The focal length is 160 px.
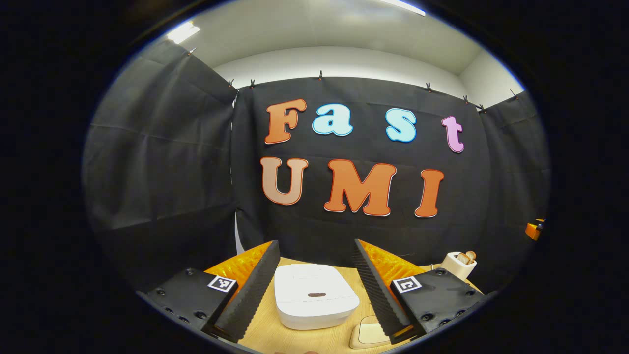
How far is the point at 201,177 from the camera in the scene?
0.717 meters

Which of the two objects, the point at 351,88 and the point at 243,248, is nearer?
the point at 351,88

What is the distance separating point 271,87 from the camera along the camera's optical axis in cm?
93.5

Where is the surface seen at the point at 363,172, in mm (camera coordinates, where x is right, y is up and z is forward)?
(256, 30, 781)

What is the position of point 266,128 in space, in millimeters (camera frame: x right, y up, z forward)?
(-302, 359, 931)

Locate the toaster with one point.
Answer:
(459,262)

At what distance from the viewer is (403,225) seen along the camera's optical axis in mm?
722

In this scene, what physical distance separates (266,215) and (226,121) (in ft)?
2.587

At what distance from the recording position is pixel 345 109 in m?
0.814

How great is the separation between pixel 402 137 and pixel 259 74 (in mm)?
1186

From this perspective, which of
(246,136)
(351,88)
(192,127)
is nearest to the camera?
(192,127)

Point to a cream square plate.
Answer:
(366, 334)

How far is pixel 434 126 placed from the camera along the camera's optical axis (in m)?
0.682

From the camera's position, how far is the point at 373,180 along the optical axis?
2.515 ft

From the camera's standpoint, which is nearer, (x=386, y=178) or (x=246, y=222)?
(x=386, y=178)

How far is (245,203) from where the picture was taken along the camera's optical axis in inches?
39.02

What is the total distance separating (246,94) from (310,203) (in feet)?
3.361

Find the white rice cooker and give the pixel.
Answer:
[314, 295]

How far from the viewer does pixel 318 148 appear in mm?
846

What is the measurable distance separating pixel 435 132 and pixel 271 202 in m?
1.122
